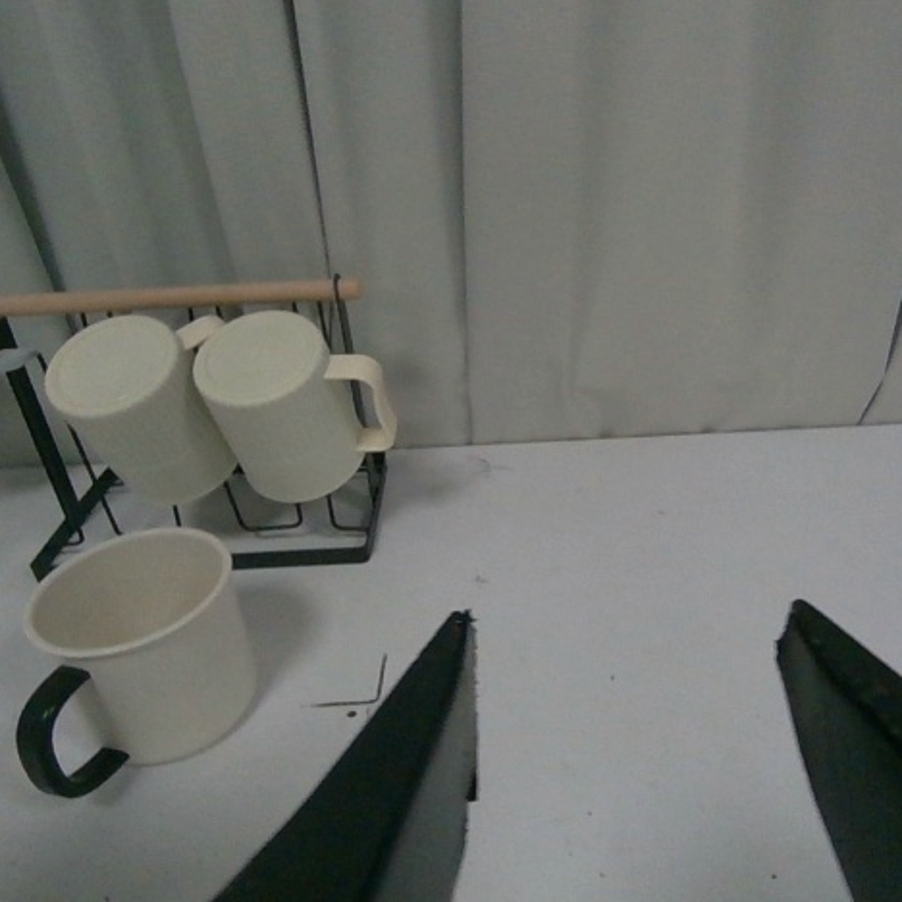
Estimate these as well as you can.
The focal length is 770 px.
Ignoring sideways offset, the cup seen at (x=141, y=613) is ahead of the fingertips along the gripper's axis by 245 mm.
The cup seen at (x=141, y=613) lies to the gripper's left.
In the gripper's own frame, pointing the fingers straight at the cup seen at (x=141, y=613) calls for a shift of 226 mm to the left and 223 mm down.
